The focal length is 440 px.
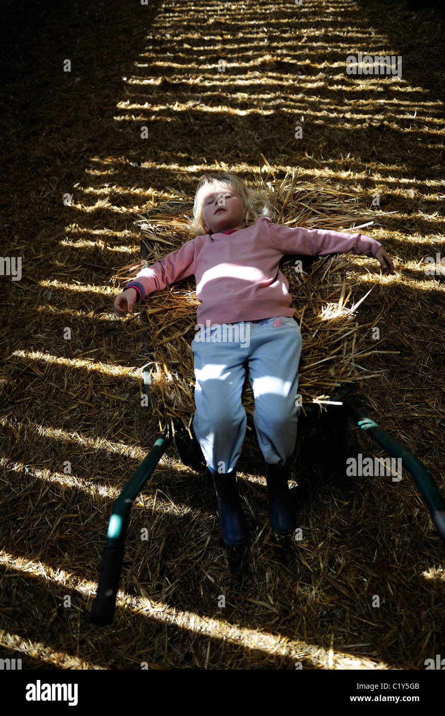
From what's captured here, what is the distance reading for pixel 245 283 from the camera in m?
1.84

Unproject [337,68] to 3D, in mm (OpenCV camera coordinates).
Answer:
(1124, -2830, 4328)

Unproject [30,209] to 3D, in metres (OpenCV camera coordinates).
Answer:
(-1.44, -1.11, 3.30)

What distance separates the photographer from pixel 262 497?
1940 mm

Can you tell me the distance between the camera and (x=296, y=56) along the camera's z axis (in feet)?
14.8

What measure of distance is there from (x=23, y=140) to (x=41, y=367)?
247cm

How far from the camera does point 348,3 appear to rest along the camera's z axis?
526 centimetres

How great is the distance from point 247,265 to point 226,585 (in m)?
1.29

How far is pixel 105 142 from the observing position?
12.5 feet

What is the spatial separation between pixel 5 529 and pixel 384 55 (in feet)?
16.5

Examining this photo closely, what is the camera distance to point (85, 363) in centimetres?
248

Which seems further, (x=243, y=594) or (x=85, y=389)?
(x=85, y=389)

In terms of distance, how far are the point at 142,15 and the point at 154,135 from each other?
281 cm

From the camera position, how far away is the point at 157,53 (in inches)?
189

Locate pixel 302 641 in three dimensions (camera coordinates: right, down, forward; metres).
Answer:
(0.29, 1.01, 1.58)

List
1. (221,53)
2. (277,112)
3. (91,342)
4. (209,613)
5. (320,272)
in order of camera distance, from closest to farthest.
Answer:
(209,613), (320,272), (91,342), (277,112), (221,53)

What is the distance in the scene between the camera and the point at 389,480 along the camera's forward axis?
1953mm

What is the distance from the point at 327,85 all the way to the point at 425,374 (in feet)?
10.6

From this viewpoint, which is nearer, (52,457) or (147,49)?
(52,457)

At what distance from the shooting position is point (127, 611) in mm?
1684

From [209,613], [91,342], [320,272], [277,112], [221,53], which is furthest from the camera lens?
[221,53]

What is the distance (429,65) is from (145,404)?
416 centimetres

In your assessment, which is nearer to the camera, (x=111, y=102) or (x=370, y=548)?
(x=370, y=548)
